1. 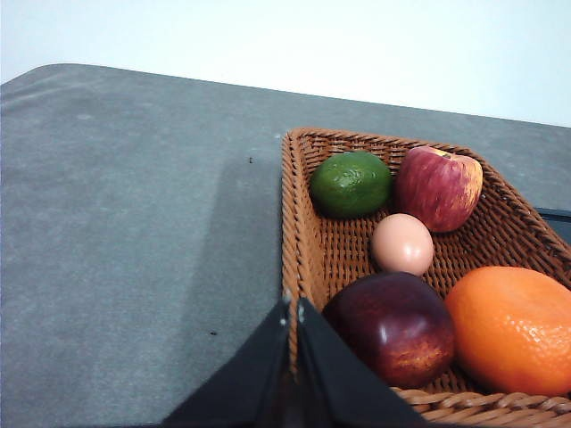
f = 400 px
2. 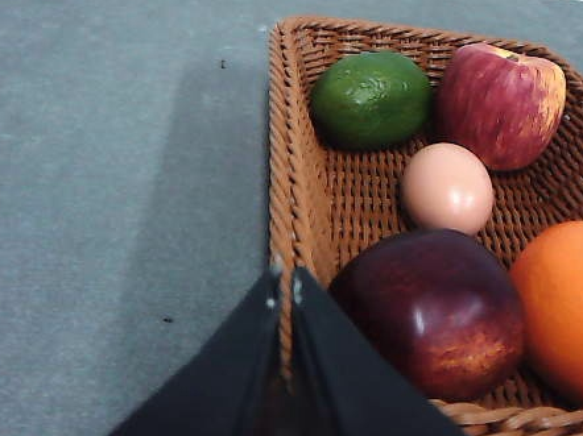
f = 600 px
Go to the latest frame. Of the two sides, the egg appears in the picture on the right.
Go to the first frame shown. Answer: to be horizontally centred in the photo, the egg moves left.
